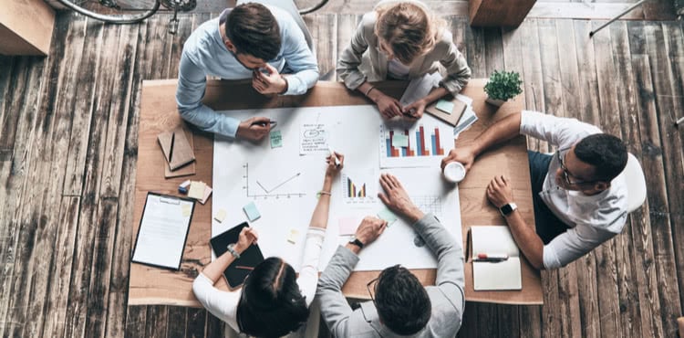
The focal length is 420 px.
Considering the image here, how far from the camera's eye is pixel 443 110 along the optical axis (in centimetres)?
182

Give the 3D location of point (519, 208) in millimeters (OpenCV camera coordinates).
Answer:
(725, 162, 1706)

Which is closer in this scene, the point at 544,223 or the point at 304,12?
the point at 544,223

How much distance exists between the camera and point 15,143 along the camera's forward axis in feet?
8.52

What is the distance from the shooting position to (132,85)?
2.67 meters

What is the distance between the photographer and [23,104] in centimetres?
264

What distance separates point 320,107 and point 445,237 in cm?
76

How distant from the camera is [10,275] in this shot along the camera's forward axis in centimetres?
245

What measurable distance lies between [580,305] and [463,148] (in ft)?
4.65

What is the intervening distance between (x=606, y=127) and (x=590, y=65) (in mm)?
421

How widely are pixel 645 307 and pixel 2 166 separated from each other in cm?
394

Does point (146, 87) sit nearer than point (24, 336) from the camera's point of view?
Yes

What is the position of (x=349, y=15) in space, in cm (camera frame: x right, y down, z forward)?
(5, -101, 277)

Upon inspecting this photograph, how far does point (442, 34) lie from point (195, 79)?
1.03 m

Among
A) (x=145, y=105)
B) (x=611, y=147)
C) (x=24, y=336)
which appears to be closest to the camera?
(x=611, y=147)

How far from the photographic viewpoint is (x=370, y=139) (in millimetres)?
1799

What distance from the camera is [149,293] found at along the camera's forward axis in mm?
1657

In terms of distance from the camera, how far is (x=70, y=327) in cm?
240

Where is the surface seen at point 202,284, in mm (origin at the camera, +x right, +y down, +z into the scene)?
(-543, 448, 1620)

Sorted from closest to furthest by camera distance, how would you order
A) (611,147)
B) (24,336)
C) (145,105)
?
(611,147), (145,105), (24,336)

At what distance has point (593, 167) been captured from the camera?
150 centimetres

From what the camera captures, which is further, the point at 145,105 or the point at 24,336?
the point at 24,336

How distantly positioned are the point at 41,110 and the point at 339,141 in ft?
6.83
